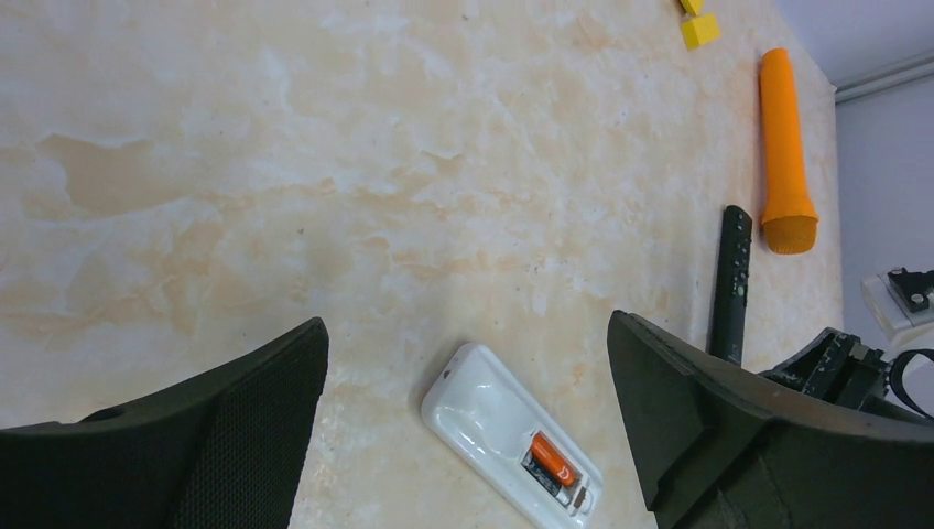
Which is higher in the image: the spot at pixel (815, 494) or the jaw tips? the jaw tips
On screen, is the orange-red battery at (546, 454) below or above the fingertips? below
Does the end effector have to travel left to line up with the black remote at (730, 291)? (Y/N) N
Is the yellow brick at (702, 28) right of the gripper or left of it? right
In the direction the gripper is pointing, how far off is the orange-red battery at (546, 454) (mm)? 6 mm
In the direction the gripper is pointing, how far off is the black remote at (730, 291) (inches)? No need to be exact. 7 in
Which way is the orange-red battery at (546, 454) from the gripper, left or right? right
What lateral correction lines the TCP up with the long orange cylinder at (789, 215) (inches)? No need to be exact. 12 in right
